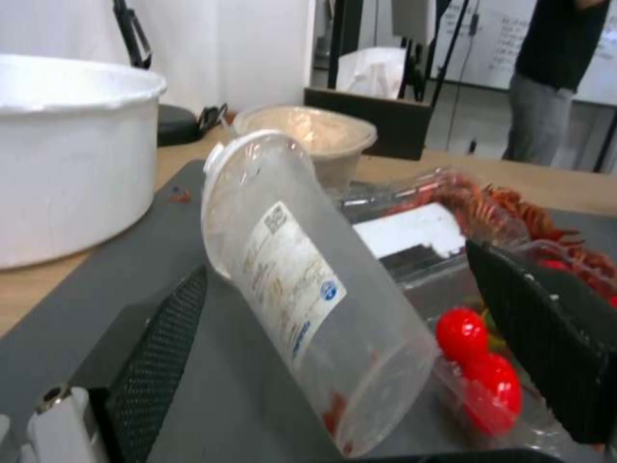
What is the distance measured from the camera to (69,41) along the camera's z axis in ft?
2.091

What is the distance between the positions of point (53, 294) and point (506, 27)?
268.7 cm

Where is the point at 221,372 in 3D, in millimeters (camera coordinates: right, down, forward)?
(-53, 64, 191)

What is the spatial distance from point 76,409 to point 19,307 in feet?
0.701

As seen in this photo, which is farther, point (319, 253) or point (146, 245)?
point (146, 245)

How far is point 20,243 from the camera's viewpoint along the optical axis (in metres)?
0.234

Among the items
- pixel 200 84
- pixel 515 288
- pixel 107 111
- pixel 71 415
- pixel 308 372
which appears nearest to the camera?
pixel 71 415

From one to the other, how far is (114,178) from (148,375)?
0.213 metres

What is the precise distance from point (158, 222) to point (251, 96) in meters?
0.395

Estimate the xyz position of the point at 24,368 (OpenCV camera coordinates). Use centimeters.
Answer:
(-16.5, 5.9, 17.9)

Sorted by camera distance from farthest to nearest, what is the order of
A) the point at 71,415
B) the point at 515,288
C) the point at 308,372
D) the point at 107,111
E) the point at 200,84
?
the point at 200,84 → the point at 107,111 → the point at 308,372 → the point at 515,288 → the point at 71,415

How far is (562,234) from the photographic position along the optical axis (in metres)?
0.323

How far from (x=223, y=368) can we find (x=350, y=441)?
8.8 cm

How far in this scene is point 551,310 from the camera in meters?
0.079

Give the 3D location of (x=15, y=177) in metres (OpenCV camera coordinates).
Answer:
(-0.199, -0.028, 0.210)

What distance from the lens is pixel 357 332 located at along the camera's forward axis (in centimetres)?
13.8

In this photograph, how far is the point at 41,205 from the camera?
22.6 centimetres

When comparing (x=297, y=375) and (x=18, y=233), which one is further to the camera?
(x=18, y=233)

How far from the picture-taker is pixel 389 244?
27.9 cm

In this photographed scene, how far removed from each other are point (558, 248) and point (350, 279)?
0.791 ft

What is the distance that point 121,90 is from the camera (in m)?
0.371

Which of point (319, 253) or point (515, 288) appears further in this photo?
point (319, 253)

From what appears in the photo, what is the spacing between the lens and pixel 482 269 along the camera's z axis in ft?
0.360
